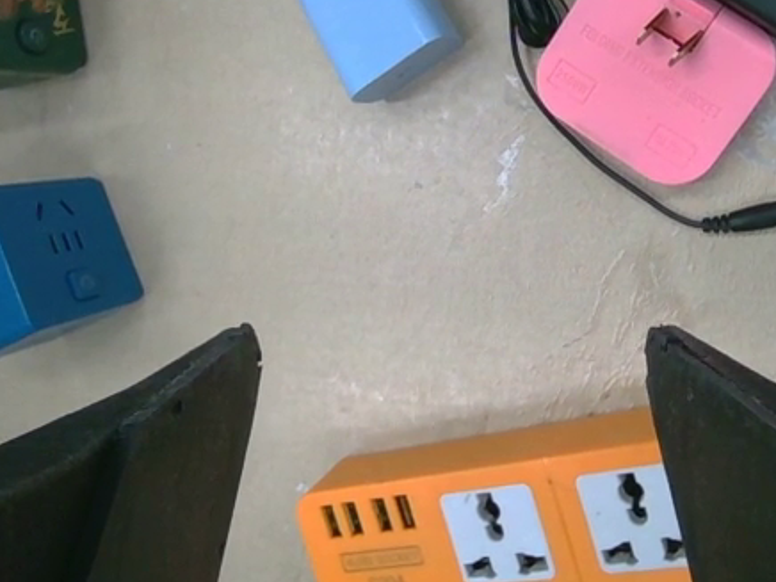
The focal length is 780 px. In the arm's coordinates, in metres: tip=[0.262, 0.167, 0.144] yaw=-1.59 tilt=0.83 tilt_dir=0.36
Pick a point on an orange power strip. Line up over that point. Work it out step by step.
Orange power strip: pixel (524, 513)
Spot straight below the gripper: (595, 268)
Offset right in the picture ≈ -0.016 m
Offset up in the picture ≈ -0.079 m
Picture right, in the arm's axes = (cos(yaw), sin(yaw)) = (cos(-1.59), sin(-1.59)) = (-0.019, -1.000)
Picture up, in the arm's axes = (-sin(yaw), cos(yaw)) = (1.000, -0.019)
Move = offset right × picture right + offset up × picture up = -0.016 × (-0.019, -1.000) + (-0.079) × (1.000, -0.019) = (-0.079, 0.018) m
Target = tip + move = (0.262, 0.167) + (-0.079, 0.018) = (0.183, 0.185) m
Distance to move = √((-0.079)² + 0.018²) = 0.081 m
Lined up already (within 0.02 m)? 0.081 ≥ 0.02, so no
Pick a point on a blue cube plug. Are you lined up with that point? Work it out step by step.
Blue cube plug: pixel (16, 264)
Spot straight below the gripper: (595, 268)
Offset right in the picture ≈ -0.206 m
Offset up in the picture ≈ -0.002 m
Picture right, in the arm's axes = (cos(yaw), sin(yaw)) = (cos(-1.59), sin(-1.59)) = (-0.019, -1.000)
Picture up, in the arm's axes = (-sin(yaw), cos(yaw)) = (1.000, -0.019)
Move = offset right × picture right + offset up × picture up = -0.206 × (-0.019, -1.000) + (-0.002) × (1.000, -0.019) = (0.002, 0.206) m
Target = tip + move = (0.262, 0.167) + (0.002, 0.206) = (0.264, 0.373) m
Distance to move = √(0.002² + 0.206²) = 0.206 m
Lined up (within 0.02 m)? 0.206 ≥ 0.02, so no
